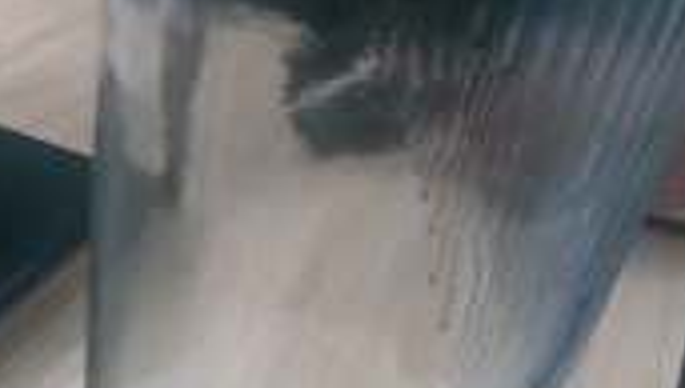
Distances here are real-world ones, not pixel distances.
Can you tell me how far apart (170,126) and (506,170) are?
39 millimetres

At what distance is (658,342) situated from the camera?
34.0 cm

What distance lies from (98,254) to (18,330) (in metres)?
0.17

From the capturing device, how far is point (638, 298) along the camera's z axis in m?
0.36

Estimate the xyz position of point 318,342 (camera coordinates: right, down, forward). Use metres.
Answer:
(-0.003, 0.019, 0.110)

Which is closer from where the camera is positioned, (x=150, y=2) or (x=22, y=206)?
(x=150, y=2)

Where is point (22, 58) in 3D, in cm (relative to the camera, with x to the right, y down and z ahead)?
(-17.8, -7.6, 46.8)

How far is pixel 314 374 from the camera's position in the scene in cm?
11.2

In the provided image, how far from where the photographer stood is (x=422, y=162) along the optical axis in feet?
0.32

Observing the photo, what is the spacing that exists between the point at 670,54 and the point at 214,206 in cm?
5.2

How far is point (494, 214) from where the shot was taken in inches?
4.02

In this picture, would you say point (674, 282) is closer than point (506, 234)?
No

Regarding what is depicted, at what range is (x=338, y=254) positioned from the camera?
10.3cm

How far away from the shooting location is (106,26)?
0.11 m

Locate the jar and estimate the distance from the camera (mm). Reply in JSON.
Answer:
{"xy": [342, 290], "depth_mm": 106}

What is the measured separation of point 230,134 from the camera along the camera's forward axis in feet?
0.33

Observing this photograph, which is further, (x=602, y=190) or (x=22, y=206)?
(x=22, y=206)

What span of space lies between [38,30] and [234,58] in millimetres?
449
